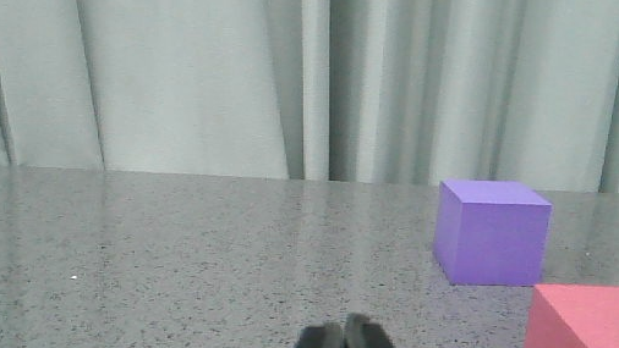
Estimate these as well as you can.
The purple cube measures 80mm across.
